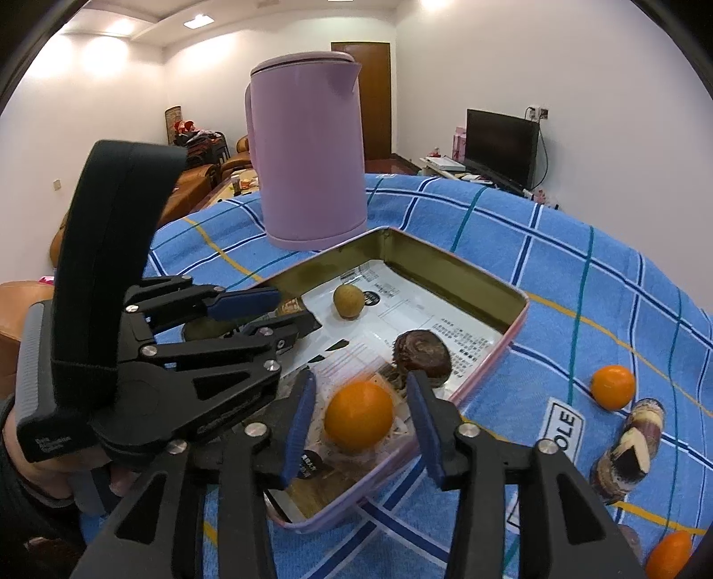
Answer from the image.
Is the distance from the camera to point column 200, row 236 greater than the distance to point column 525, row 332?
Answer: Yes.
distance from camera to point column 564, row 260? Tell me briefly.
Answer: 236 mm from the camera.
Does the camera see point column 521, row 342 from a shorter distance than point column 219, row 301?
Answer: No.
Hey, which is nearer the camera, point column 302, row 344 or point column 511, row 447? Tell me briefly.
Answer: Should be point column 511, row 447.
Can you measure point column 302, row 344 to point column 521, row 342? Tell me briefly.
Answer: ~175 mm
